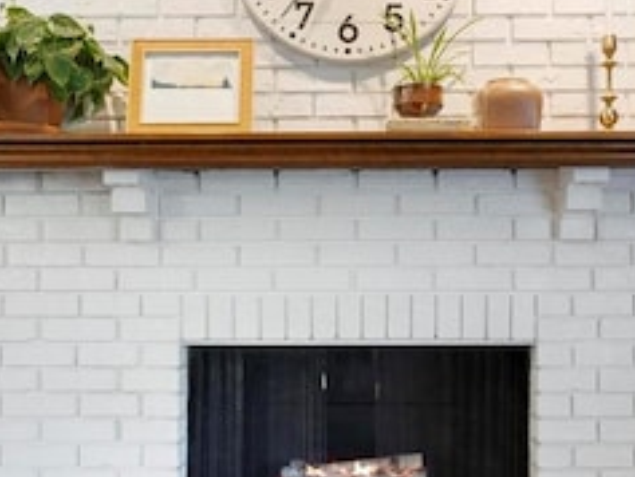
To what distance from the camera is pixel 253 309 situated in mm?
2665

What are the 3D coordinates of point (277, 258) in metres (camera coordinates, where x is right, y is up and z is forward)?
(-0.11, -0.06, 2.67)

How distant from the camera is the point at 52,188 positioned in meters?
2.71

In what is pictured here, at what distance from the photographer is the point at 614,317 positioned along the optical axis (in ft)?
8.55

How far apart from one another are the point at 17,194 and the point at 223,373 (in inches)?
29.3

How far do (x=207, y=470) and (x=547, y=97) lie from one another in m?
1.40

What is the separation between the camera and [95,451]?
2669 millimetres

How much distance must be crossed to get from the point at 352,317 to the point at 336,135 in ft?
1.72

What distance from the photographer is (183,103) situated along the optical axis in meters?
2.60

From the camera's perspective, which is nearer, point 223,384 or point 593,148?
point 593,148

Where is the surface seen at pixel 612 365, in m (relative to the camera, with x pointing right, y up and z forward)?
(0.79, -0.34, 2.60)

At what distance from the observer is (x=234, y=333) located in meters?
2.67

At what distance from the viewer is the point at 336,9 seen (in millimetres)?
2663

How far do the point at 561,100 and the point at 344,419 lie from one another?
3.50 feet

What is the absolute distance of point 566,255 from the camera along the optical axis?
8.61ft

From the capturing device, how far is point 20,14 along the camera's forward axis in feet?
8.30

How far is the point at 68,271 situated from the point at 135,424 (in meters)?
0.45

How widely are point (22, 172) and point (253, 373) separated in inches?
32.8

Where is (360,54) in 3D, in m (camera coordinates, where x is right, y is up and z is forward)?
(0.12, 0.49, 2.66)
